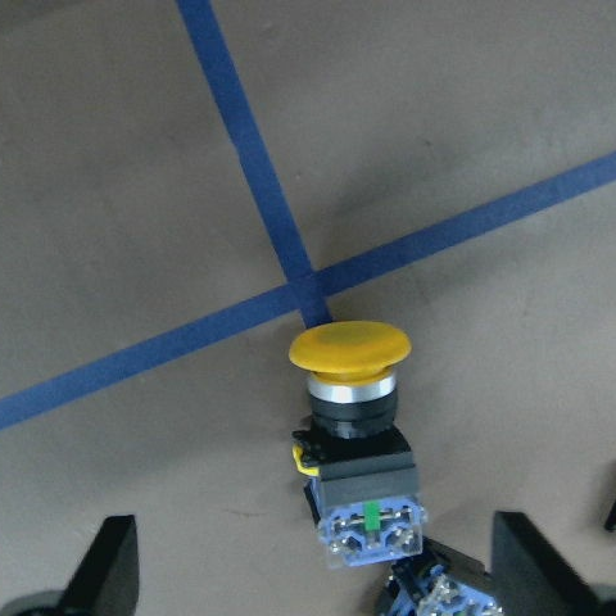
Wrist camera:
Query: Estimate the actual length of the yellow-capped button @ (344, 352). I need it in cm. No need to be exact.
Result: 4 cm
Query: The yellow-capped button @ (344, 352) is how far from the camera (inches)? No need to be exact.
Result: 7 in
